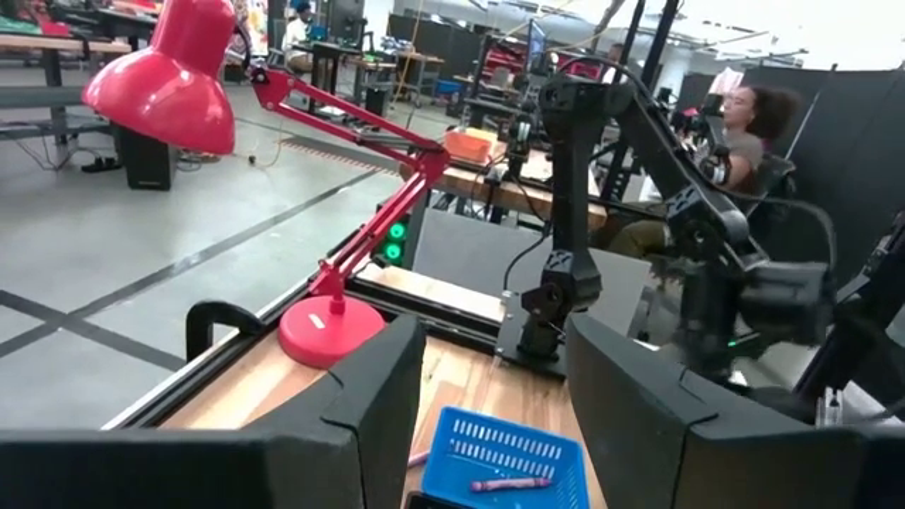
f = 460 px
- What is the lateral distance, with direction, from the gripper tips to the pink crayon located at [529, 482] (inches)? Leave out the unit. Positive means left.
= -2.6
- How much further along its pointing direction must the tool tip go to reach the level of the red lamp located at [156, 91] (inches)? Leave out the unit.
= 12.2
- teleop check: sideways distance from claw to the red lamp located at [156, 91] (inches)? Leave out the unit. Use signs: + is left.
= 10.4
- how far till the fingertips are even with the pink crayon located at [529, 482]
(in inches) Leave out the unit.
= 10.8
